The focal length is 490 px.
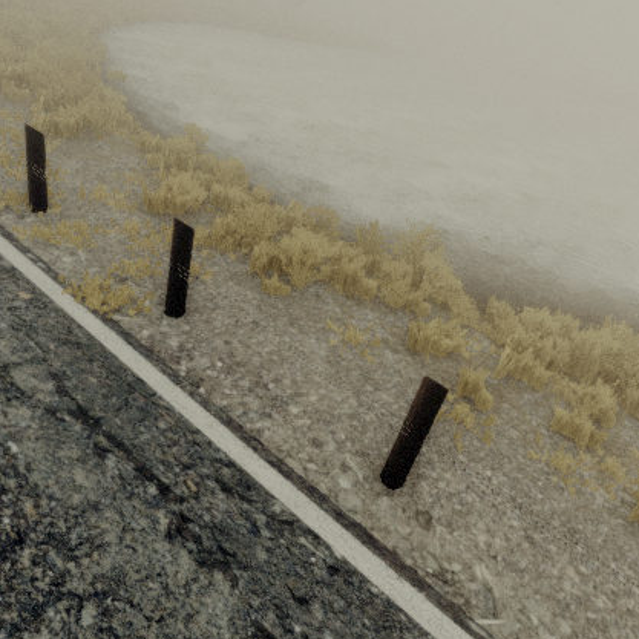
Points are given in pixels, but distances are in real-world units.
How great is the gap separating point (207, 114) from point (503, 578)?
11863mm

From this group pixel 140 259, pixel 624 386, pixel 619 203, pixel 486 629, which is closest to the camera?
pixel 486 629

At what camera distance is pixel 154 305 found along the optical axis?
16.2ft

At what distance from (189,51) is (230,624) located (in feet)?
71.7

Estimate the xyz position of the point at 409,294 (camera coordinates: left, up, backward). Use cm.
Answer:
(-105, 31, -572)

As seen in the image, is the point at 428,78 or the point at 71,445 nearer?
the point at 71,445

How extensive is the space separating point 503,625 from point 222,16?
34466mm

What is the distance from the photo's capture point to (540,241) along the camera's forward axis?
10059 millimetres

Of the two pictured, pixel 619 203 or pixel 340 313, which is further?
pixel 619 203

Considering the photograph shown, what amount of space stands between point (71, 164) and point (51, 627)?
6.49m

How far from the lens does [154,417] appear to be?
3.65 m

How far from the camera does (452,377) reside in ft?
16.9

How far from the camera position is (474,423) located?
467 centimetres

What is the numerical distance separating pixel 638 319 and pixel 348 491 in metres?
6.55

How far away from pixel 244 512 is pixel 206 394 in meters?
1.16

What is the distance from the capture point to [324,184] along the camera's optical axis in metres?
9.79

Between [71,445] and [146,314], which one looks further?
[146,314]

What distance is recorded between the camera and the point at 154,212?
6530 millimetres

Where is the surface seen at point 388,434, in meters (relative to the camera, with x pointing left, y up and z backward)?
(-0.58, -0.95, -4.31)

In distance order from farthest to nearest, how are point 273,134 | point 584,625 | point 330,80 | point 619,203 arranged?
point 330,80 > point 619,203 > point 273,134 > point 584,625

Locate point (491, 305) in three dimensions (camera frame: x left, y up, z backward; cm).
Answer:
(-233, 22, -669)

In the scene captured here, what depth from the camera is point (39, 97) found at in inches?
343
